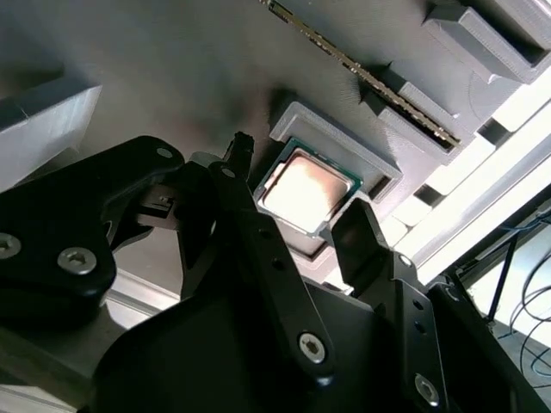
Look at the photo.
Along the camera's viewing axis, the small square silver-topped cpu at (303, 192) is 15 centimeters out.
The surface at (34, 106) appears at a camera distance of 11 centimeters.
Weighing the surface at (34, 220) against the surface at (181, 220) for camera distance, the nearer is the surface at (34, 220).
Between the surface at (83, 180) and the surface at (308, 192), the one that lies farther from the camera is the surface at (308, 192).
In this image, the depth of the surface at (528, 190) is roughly 17 centimeters.
